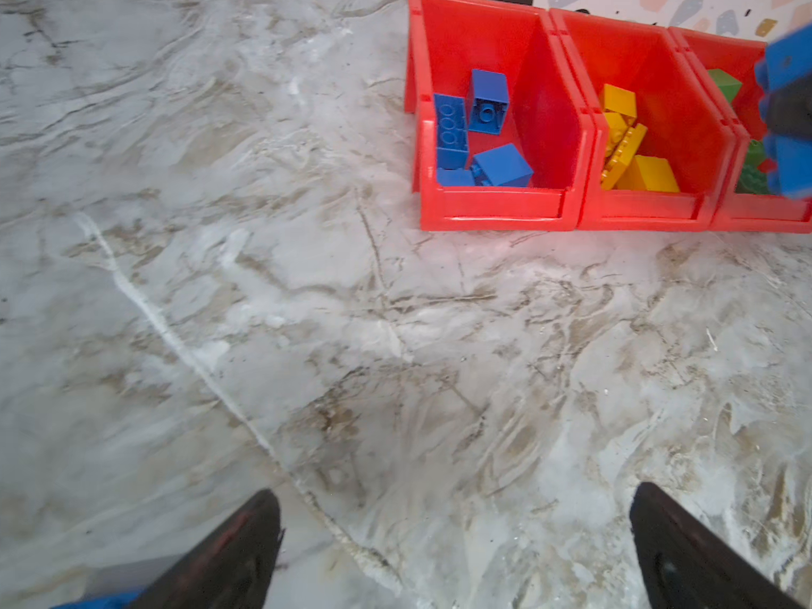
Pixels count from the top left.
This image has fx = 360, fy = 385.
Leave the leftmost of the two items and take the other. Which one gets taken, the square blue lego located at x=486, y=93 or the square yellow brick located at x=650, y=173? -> the square yellow brick
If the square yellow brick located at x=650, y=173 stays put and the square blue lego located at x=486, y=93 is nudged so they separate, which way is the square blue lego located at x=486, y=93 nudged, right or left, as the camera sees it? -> left
